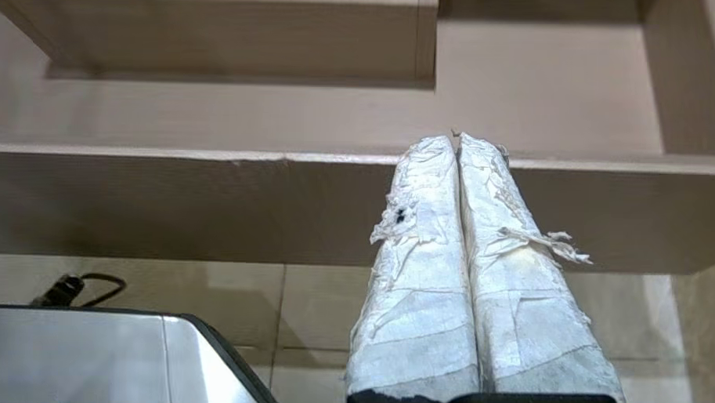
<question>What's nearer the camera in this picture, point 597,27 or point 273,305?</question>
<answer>point 597,27</answer>
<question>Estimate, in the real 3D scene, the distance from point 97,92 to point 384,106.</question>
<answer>11.9in</answer>
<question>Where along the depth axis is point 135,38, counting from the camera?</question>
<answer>20.4in</answer>
